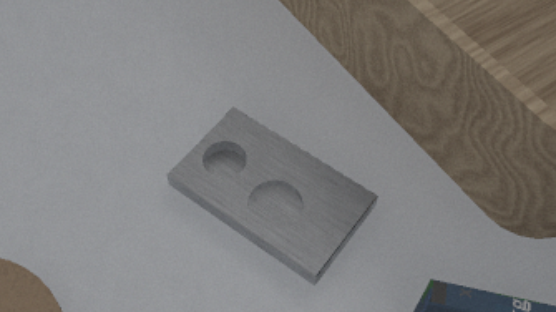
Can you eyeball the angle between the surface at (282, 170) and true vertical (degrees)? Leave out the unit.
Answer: 90
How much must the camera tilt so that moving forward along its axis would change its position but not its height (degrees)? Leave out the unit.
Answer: 56
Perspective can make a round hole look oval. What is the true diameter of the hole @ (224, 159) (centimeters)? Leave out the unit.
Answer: 2
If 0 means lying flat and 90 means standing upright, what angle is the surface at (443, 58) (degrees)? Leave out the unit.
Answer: 90
